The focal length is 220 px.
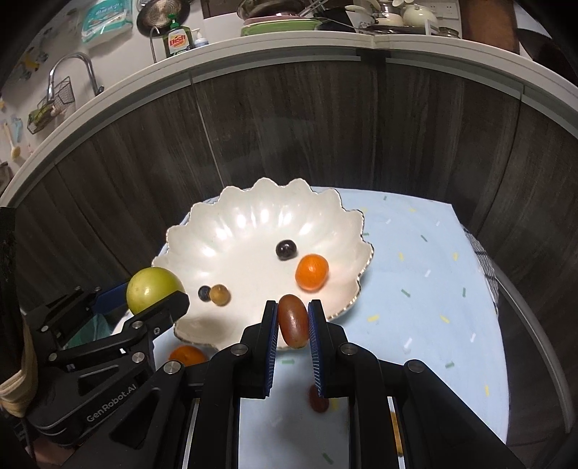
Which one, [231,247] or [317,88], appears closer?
[231,247]

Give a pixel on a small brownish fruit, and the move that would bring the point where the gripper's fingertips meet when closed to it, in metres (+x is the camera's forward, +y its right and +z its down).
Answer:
(220, 294), offset (0.139, -0.092, 0.022)

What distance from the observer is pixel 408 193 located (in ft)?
1.711

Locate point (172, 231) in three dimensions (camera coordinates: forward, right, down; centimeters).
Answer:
(30.3, -18.1, -2.5)

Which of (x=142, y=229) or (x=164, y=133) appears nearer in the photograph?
(x=164, y=133)

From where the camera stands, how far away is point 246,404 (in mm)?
197

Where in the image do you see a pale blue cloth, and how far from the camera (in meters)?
(415, 252), 0.305 meters

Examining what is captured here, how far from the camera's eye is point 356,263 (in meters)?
0.253

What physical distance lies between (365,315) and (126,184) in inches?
21.84

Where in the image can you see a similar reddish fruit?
[319,400]

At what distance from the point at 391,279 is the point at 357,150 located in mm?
434

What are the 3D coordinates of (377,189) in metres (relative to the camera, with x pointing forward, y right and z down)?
(0.659, 0.272, -0.187)

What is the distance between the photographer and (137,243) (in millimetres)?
516

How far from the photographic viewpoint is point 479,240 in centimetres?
33.9

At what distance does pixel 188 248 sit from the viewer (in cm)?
31.9

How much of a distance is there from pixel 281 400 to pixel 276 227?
0.257m

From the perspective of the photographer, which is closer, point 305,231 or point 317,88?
point 305,231

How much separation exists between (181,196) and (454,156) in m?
0.620

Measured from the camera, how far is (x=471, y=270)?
0.848 feet

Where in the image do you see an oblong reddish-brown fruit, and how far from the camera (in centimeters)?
(293, 321), 10.8 centimeters

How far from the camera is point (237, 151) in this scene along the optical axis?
468mm
